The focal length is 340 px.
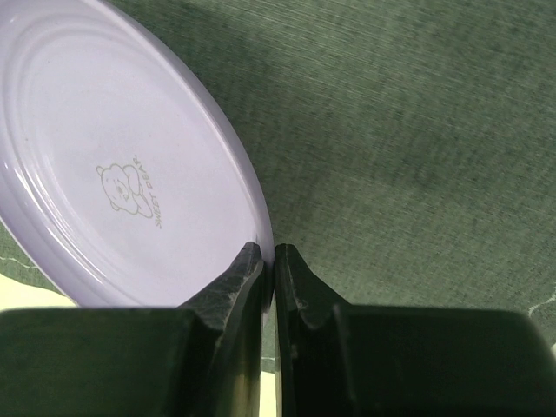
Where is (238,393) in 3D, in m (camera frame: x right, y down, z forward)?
(-0.007, 0.035, 0.063)

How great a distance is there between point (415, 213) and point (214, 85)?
13.0cm

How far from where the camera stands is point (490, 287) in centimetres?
20.1

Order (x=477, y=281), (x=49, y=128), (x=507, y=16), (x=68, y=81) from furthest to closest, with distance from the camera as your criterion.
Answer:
(x=477, y=281) → (x=49, y=128) → (x=68, y=81) → (x=507, y=16)

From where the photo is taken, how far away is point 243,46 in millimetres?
168

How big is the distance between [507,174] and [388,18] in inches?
3.75

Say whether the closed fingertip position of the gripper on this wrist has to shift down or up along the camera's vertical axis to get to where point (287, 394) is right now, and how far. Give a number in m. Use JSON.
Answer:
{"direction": "down", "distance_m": 0.018}

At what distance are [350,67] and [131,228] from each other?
0.473ft

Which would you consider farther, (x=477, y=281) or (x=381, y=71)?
(x=477, y=281)

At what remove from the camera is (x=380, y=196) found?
0.190 metres

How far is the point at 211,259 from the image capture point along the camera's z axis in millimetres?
173

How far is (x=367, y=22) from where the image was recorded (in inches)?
5.91

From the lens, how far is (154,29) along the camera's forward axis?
0.174 metres

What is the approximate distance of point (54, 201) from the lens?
208 mm

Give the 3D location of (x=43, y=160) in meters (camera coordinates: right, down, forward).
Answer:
(-0.134, -0.026, 0.195)

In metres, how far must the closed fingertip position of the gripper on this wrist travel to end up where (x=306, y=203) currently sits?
0.061

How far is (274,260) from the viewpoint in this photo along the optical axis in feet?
0.388

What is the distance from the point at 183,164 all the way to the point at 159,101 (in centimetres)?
2.9

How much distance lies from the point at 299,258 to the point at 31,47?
155 mm

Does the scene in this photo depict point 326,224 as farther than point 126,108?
Yes

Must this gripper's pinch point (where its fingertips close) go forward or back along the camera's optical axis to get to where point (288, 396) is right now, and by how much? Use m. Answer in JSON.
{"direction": "back", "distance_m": 0.084}

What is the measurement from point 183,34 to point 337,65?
0.079m

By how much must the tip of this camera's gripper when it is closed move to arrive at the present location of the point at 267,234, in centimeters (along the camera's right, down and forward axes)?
(-0.1, -0.8, -2.4)

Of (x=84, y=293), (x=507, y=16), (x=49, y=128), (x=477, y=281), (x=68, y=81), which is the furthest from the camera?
(x=84, y=293)

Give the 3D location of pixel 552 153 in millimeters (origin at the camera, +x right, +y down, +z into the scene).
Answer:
(130, -25, 158)

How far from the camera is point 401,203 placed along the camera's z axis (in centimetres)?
18.9
